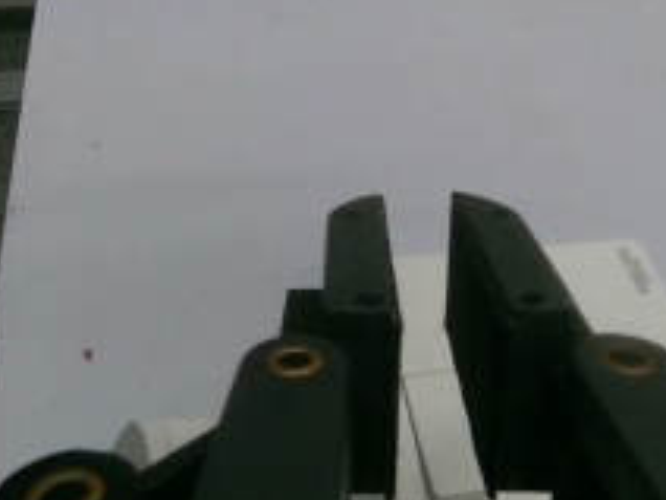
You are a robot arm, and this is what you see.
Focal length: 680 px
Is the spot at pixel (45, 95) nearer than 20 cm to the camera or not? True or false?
False
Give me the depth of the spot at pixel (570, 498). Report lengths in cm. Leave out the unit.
7.4
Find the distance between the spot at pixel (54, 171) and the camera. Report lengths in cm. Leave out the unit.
21.7
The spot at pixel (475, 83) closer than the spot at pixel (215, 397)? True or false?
False
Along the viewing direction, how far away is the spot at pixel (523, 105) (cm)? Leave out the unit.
25.7
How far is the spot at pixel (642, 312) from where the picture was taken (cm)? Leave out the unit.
17.2
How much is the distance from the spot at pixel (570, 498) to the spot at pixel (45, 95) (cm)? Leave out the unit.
22.2
